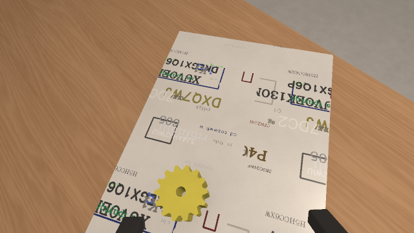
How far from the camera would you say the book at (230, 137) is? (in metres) That's 0.18 metres.
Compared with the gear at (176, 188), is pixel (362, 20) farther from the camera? Yes.
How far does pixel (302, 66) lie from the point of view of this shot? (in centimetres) Close to 21 centimetres.
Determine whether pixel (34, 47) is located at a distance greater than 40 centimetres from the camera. No.
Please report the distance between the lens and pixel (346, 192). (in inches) The camera is 7 inches from pixel (346, 192).
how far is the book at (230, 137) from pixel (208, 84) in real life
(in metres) About 0.06 metres.
